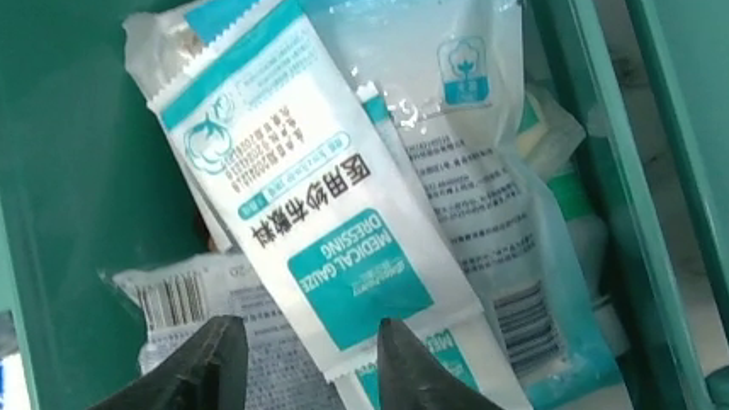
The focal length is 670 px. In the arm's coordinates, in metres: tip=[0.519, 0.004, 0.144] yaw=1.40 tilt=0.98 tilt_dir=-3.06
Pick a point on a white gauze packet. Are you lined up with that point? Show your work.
White gauze packet: pixel (279, 142)
Spot straight below the gripper: (373, 325)
Error right in the image: about -0.021 m
Error up in the image: about 0.052 m
Image right, in the arm's axes = (cos(yaw), sin(yaw)) = (cos(1.40), sin(1.40)) = (0.170, 0.985)
Image up, in the arm's axes = (-sin(yaw), cos(yaw)) = (-0.985, 0.170)
Move = error right * image right + error up * image up = -0.021 * (0.170, 0.985) + 0.052 * (-0.985, 0.170) = (-0.055, -0.012) m
New position = tip + move = (0.519, 0.004) + (-0.055, -0.012) = (0.464, -0.008) m
Length of the move = sqrt((-0.055)^2 + (-0.012)^2) = 0.056 m
Lined up (within 0.02 m)? 0.056 >= 0.02, so no
